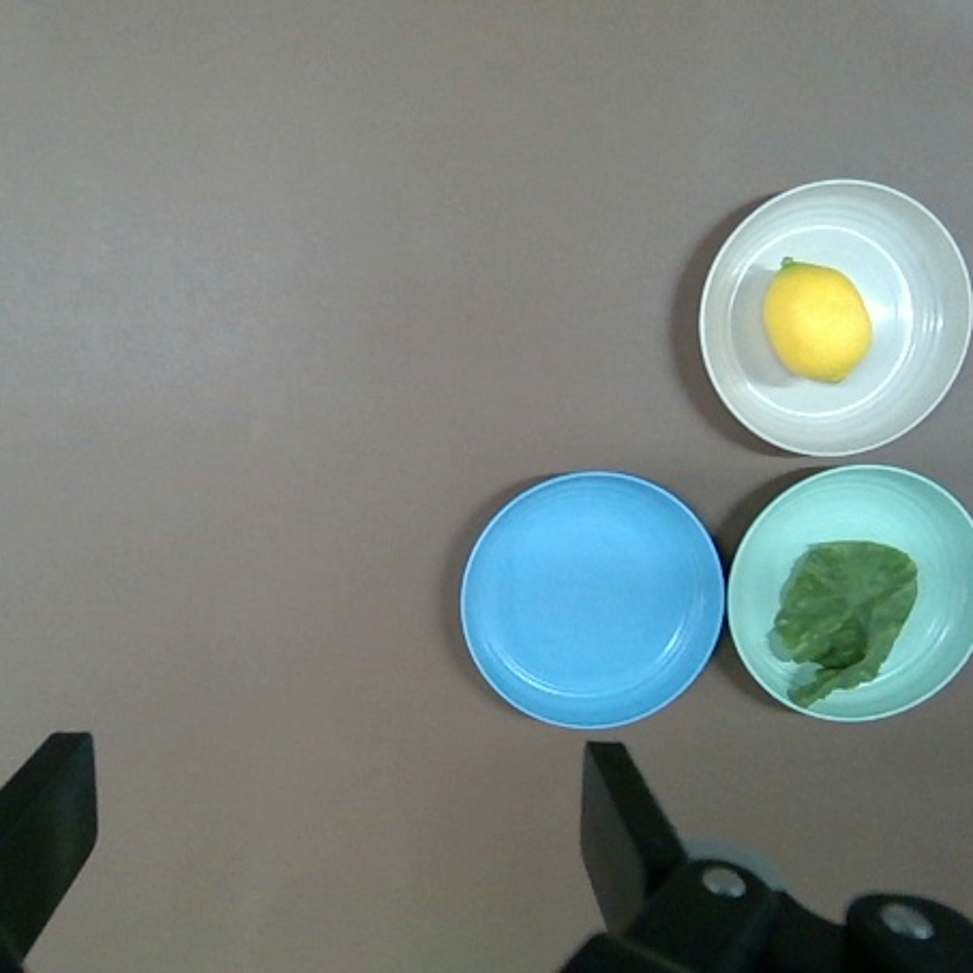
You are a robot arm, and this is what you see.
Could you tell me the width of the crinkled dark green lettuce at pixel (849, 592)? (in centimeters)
9.0
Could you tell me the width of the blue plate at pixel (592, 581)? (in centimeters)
19.9
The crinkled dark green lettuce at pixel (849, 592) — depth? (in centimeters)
62.9
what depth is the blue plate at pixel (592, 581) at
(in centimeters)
63.7
